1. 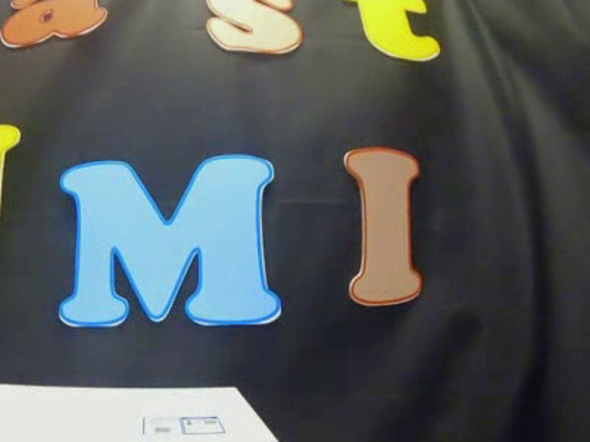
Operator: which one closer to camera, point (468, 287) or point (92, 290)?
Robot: Point (92, 290).
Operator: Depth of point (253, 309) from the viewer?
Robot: 74.2 cm.
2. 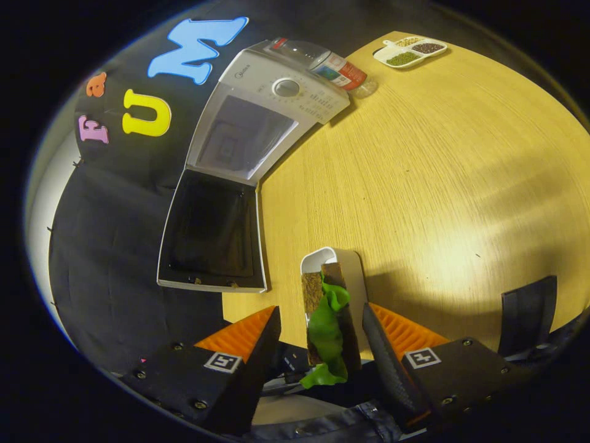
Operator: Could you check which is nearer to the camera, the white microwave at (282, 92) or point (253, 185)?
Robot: The white microwave at (282, 92).
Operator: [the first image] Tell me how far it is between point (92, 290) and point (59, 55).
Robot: 52.8 cm.
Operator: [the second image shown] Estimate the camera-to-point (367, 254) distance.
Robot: 25.2 cm.
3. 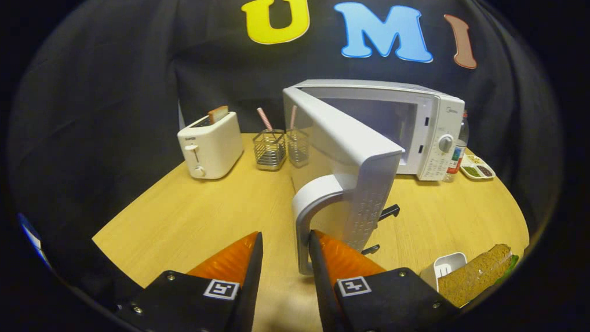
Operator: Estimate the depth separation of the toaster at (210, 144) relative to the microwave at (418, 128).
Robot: 10.8 cm.
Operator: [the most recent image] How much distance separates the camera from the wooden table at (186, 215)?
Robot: 38.5 cm.
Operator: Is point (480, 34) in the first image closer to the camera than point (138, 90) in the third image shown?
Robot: No.
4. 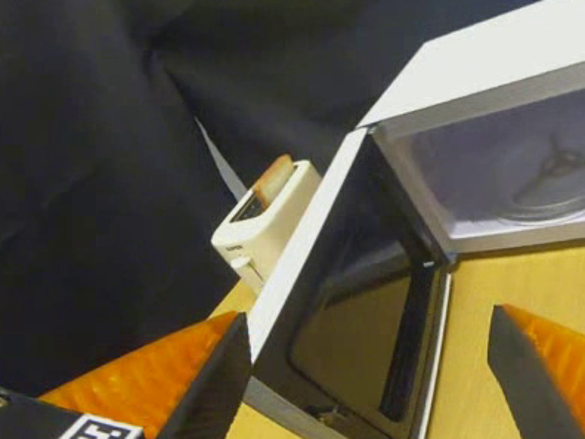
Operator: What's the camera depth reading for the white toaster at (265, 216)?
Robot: 69.5 cm.
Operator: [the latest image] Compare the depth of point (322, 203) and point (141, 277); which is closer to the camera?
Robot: Point (322, 203).
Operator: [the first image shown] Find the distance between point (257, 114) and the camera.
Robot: 83.6 cm.
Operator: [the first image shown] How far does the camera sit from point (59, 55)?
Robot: 80.0 cm.
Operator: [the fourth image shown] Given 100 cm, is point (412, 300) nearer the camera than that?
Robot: Yes.
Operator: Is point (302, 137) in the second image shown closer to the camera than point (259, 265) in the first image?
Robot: Yes.
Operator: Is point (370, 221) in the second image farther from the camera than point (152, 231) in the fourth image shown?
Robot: No.
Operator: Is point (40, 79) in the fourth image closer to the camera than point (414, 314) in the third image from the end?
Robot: No.
